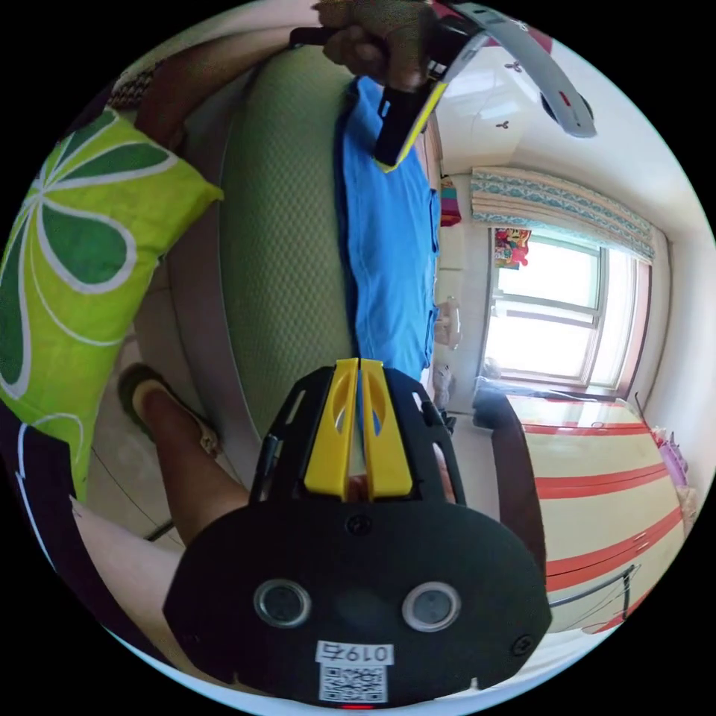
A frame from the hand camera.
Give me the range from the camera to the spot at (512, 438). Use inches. Somewhere near 64 inches.
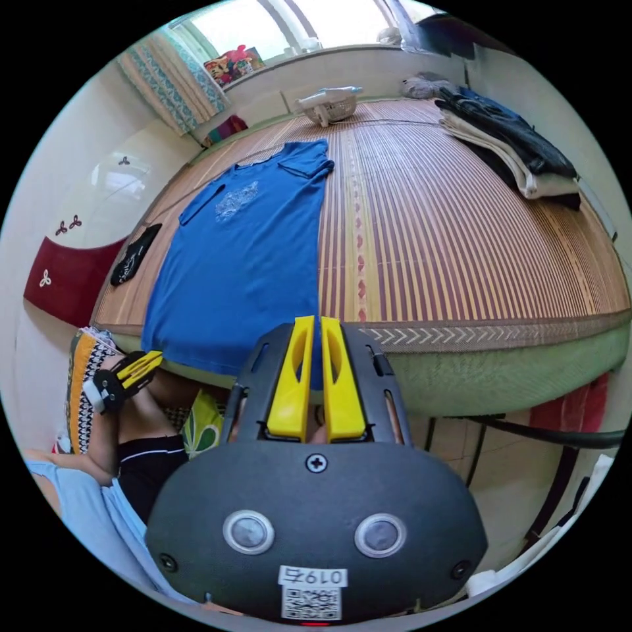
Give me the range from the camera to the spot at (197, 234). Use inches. Somewhere near 21 inches.
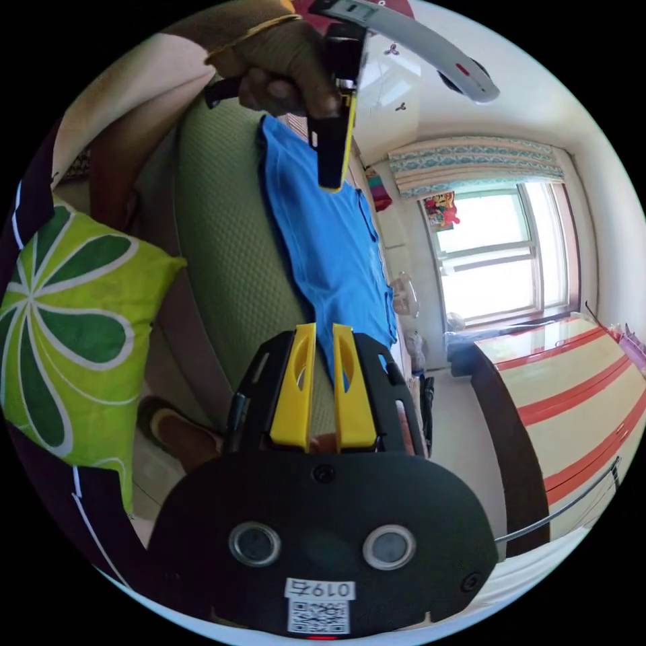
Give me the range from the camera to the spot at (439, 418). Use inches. Somewhere near 74 inches.
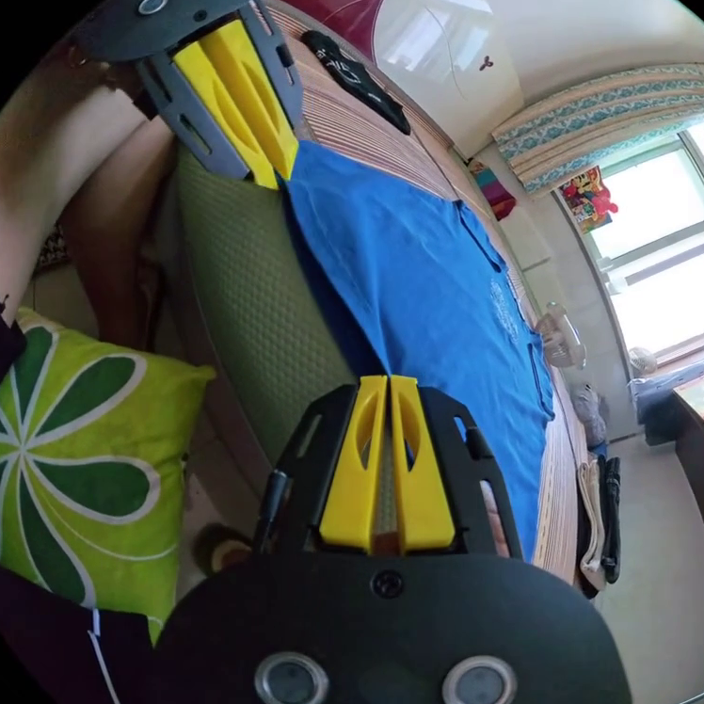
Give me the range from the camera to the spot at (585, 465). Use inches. Somewhere near 31 inches.
